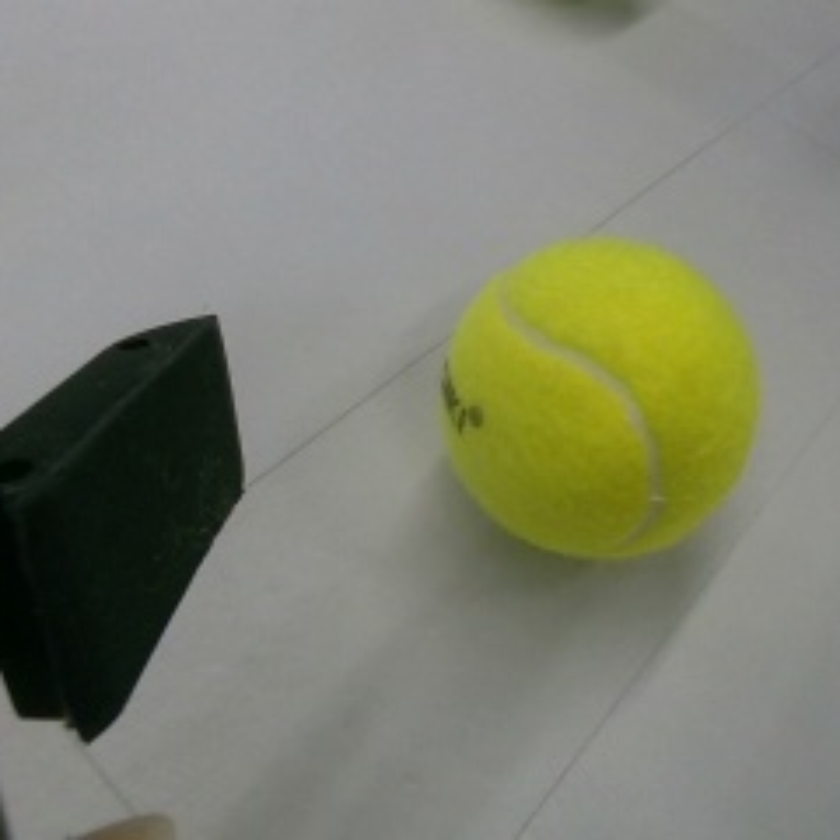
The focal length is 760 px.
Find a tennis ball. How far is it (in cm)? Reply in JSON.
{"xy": [600, 372], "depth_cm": 13.3}
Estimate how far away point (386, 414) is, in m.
0.189
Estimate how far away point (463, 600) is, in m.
0.166
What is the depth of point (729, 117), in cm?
29.7
